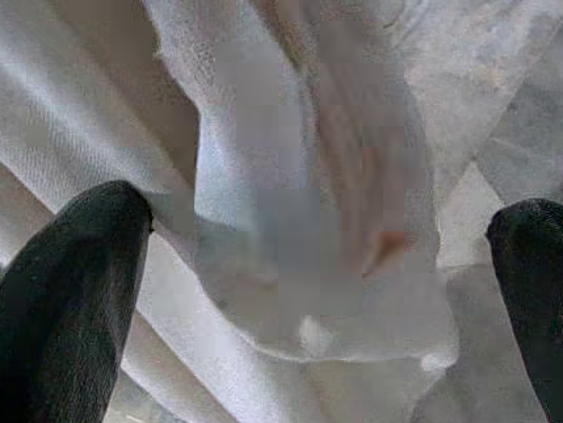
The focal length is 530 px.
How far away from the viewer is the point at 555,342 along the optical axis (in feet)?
0.274

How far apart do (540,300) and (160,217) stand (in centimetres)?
6.6

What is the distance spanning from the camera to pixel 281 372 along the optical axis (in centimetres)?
12.1

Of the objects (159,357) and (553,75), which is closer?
(159,357)

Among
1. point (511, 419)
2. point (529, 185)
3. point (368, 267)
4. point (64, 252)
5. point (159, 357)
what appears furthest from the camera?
point (529, 185)

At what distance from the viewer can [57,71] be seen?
0.088m

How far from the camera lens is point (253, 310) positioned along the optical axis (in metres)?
0.096

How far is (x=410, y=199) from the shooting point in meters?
0.089

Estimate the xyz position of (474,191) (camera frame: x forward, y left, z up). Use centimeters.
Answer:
(72.1, -26.0, 2.7)

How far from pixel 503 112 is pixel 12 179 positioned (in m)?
0.767

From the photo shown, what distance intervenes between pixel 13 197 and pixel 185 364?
60 millimetres

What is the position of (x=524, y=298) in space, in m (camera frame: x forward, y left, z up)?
(0.094, -0.043, -0.015)

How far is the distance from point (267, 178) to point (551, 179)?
0.714 metres

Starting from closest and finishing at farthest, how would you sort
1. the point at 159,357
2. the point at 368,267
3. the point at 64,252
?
the point at 64,252 < the point at 368,267 < the point at 159,357

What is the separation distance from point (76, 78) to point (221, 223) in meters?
0.035

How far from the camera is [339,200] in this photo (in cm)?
8.6

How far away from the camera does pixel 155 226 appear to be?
3.80 inches

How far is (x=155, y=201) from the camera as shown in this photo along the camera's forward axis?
0.311 ft

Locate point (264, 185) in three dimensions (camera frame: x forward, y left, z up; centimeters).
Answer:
(8.4, 0.3, 0.4)

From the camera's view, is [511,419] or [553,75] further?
[553,75]

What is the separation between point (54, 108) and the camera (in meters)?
0.091

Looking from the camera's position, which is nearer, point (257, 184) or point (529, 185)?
point (257, 184)
